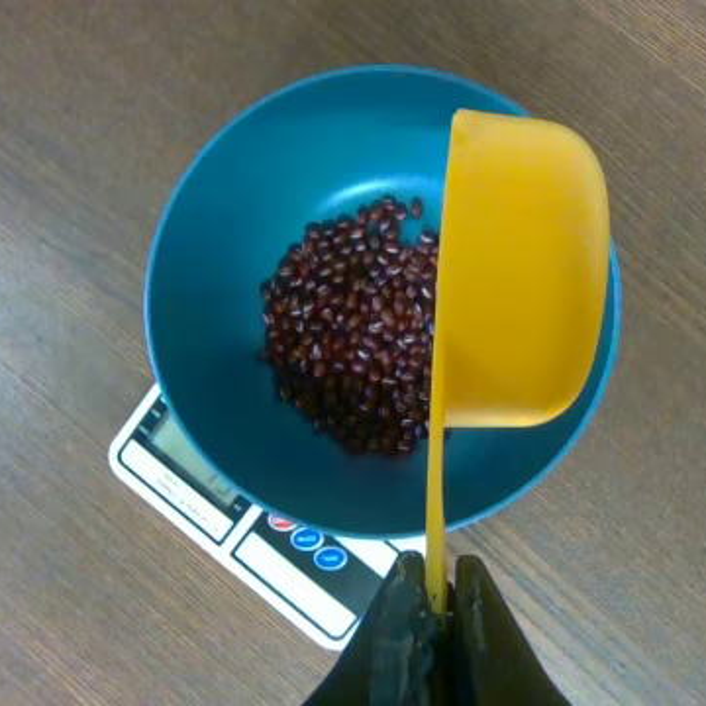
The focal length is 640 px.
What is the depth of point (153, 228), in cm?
33.3
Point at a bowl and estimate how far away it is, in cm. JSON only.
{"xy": [338, 144], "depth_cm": 26.4}
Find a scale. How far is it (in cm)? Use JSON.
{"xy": [316, 571], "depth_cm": 30.4}
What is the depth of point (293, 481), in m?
0.246
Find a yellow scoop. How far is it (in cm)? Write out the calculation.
Pixel: (524, 222)
Edges: (434, 360), (587, 372)
Span in pixels = √((587 - 434)² + (372 - 360)²) = 153 px
Physical span ≈ 2.7 cm
Distance = focal length × physical span / span in pixels = 640 × 2.7 / 153 = 11.3 cm
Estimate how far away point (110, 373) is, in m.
0.329
